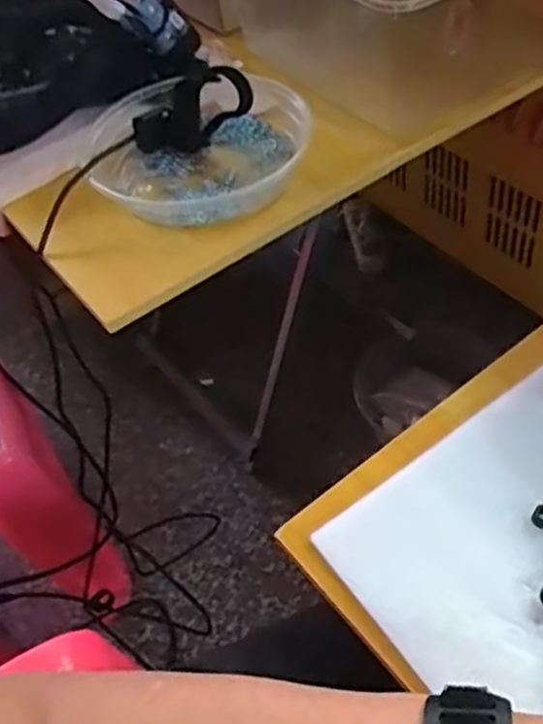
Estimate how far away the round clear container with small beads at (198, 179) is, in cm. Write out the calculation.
Edge pixels: (91, 154), (313, 127)
Actual span ~ 23.7 cm
Span in the image = sqrt((313 - 91)**2 + (154 - 127)**2) = 224 px
Focal length ~ 700 px
Depth = focal length * actual span / span in the image = 700 * 23.7 / 224 = 74.1 cm
